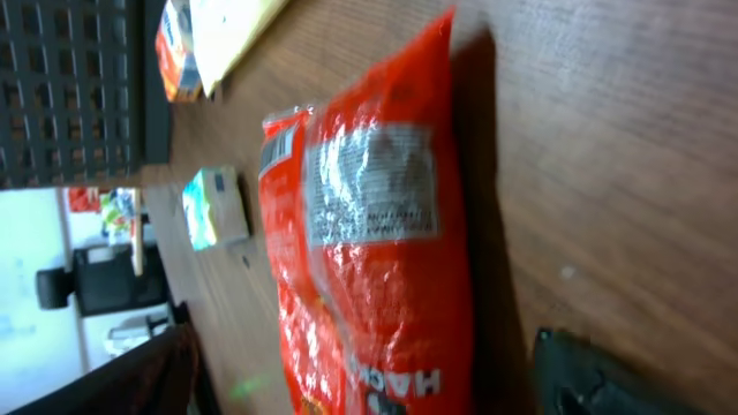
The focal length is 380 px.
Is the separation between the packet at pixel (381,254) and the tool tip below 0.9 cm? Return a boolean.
false
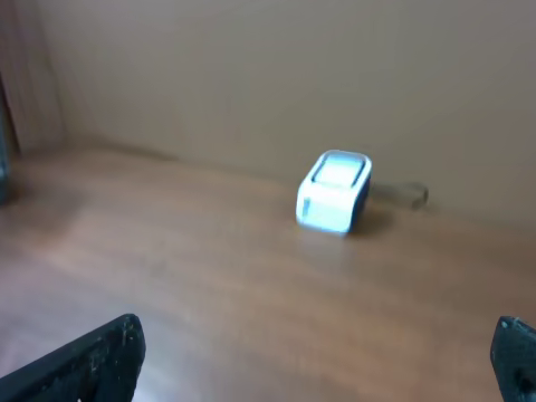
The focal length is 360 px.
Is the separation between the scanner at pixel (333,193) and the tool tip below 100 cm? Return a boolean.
true
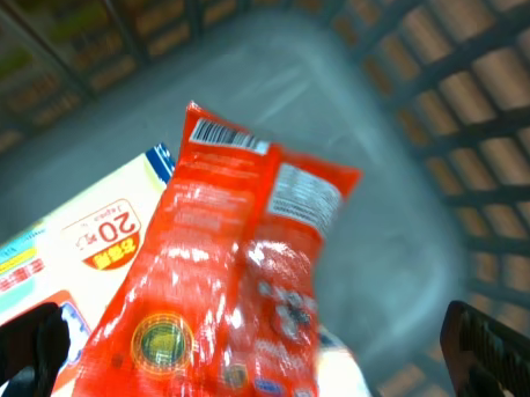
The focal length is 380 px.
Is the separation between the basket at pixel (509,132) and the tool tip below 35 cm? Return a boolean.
true
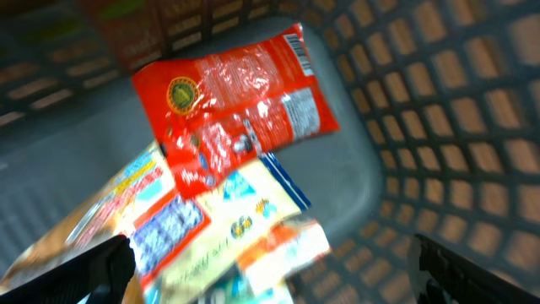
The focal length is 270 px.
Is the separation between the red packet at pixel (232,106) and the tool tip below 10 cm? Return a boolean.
false
